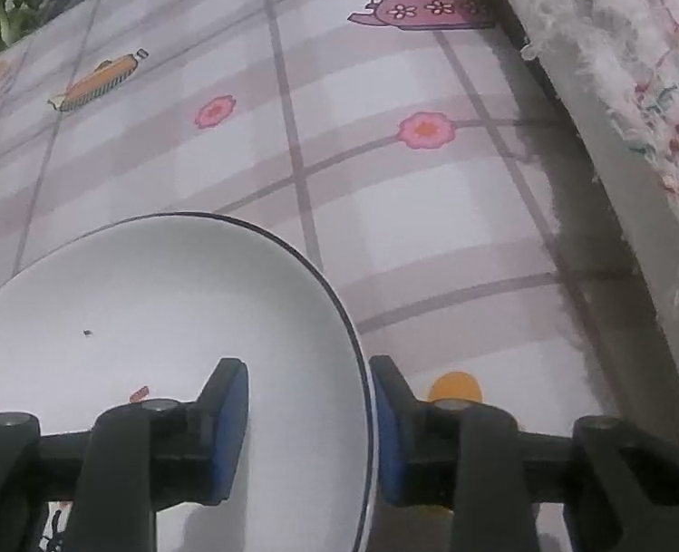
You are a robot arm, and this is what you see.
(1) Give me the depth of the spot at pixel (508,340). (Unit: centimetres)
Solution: 18.0 cm
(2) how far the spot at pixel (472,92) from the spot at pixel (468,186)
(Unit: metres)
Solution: 0.054 m
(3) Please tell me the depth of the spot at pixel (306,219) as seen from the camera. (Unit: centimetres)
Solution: 23.1 cm
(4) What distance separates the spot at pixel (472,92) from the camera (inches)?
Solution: 10.0 in
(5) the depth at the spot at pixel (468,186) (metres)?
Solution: 0.220 m
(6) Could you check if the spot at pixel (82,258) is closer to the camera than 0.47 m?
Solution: yes
